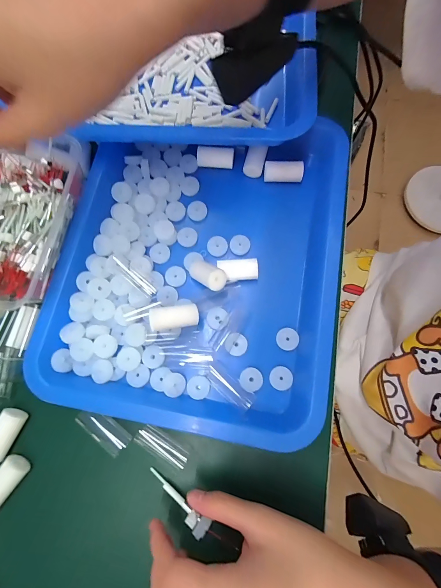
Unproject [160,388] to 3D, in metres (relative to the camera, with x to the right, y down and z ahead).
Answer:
(-0.055, 0.087, 0.246)

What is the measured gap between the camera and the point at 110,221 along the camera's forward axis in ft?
0.921

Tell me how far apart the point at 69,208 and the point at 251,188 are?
0.629ft

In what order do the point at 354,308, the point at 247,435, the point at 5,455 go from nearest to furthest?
the point at 247,435 < the point at 5,455 < the point at 354,308

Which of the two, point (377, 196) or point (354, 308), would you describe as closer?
point (354, 308)

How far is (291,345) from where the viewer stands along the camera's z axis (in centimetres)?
25.3

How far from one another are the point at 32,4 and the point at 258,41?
133 millimetres

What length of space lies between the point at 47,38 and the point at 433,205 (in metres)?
1.332

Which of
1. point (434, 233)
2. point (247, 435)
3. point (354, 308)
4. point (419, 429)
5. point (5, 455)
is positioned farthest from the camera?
point (434, 233)

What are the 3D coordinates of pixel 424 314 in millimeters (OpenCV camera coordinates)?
(228, 22, 300)

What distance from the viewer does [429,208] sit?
1.060 meters

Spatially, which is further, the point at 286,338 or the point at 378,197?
the point at 378,197

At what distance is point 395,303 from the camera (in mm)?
344

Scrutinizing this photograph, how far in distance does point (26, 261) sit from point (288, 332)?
0.251 meters

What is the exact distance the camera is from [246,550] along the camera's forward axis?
0.176 meters

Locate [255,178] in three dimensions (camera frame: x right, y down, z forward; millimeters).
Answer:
(40, -131, 304)

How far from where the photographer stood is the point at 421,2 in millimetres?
184

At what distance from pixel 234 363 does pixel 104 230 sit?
0.619 ft

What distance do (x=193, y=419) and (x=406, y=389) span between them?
268 mm

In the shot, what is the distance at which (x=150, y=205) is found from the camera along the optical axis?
292 mm

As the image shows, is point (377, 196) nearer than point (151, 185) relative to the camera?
No

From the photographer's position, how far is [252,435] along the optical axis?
215 millimetres

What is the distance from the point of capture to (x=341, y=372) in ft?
1.296
